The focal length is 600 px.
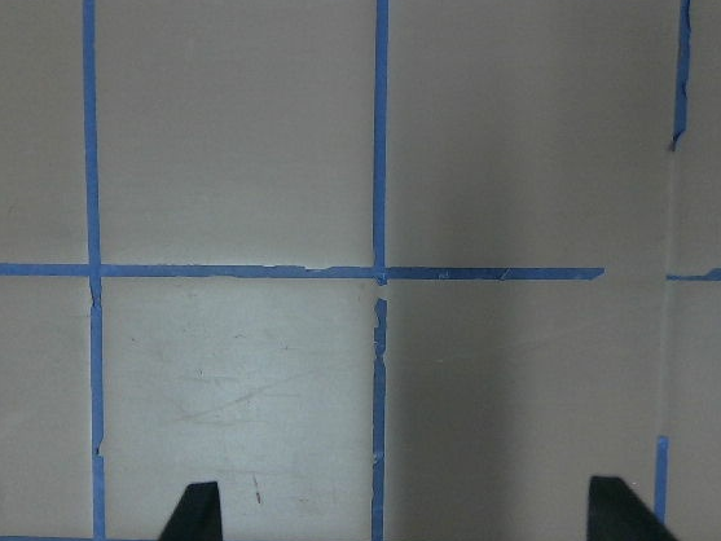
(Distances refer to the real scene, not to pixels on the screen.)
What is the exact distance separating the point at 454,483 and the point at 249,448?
0.587 feet

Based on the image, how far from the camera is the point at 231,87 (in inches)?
19.48

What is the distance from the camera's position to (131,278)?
504 millimetres

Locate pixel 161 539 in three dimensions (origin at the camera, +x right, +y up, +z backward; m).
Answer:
(-0.040, -0.053, -0.118)

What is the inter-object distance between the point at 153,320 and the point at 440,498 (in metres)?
0.289

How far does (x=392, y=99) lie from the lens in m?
0.495

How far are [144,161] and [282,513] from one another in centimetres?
32.2

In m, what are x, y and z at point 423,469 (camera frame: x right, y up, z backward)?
(0.054, -0.170, -0.512)

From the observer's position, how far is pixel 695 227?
0.500 m

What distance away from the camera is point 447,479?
1.683 ft

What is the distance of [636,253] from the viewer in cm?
50.1

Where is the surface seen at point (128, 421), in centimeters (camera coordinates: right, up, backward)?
(-19.9, -12.9, -51.1)

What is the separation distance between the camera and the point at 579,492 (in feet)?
1.683

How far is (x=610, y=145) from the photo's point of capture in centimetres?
49.6

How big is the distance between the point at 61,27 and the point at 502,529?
1.843 ft

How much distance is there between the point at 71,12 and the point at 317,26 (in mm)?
203

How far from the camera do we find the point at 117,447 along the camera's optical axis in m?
0.512

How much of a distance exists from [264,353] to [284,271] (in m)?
0.073
